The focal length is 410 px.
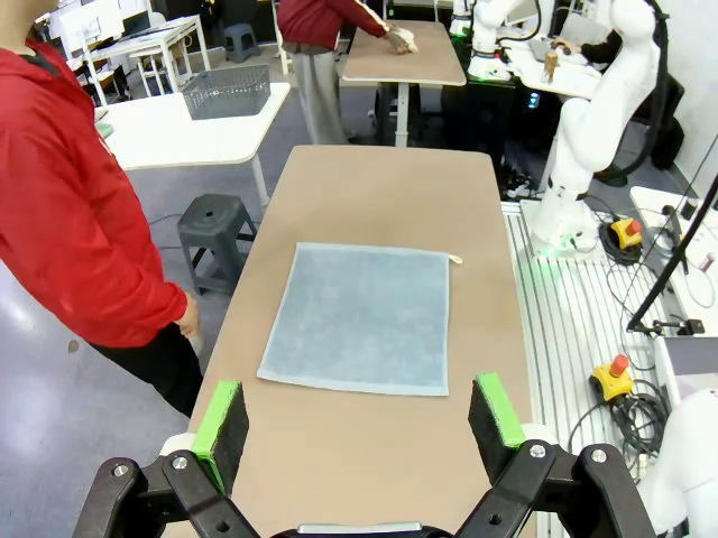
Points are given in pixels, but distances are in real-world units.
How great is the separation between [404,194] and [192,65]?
4409 millimetres

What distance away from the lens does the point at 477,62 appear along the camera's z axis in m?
1.969

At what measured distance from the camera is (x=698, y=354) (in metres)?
0.757

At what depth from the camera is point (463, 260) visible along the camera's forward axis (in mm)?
876

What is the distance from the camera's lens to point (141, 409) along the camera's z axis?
156.0 cm

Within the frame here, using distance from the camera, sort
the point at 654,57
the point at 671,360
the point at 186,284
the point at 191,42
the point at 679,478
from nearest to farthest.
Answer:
the point at 679,478, the point at 654,57, the point at 671,360, the point at 186,284, the point at 191,42

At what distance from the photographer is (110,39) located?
314.7 centimetres

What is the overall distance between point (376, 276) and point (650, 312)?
0.772m

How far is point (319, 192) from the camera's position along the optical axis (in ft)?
3.421

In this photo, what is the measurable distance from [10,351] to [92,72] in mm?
2576

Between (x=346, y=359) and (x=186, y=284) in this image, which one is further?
(x=186, y=284)

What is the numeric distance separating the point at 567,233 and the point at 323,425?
2.731 feet

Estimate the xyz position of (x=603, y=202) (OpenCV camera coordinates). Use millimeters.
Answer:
(1641, -501, 2372)

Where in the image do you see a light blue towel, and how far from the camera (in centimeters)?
(365,319), 78.2 centimeters

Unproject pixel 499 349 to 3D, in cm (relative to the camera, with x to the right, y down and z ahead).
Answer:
(26.5, 13.7, 72.9)

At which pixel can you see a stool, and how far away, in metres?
(219, 219), 1.669 metres

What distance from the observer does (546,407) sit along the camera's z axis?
788 millimetres

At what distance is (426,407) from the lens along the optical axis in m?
0.665

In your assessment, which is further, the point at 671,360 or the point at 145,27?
the point at 145,27
